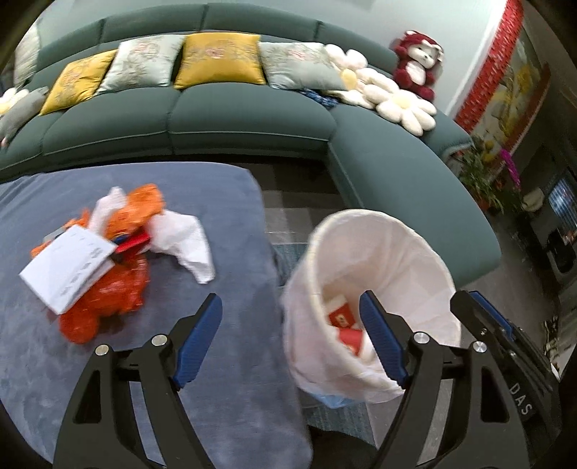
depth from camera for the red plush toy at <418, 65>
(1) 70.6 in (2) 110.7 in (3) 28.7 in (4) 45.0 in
(4)
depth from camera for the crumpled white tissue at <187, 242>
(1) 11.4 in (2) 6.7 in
(1)
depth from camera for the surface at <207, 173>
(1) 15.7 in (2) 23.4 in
(1)
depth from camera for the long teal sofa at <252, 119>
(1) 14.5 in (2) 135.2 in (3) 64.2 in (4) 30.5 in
(4)
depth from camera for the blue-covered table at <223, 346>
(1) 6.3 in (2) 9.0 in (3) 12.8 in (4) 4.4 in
(2)
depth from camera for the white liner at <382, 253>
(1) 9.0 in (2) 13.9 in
(2)
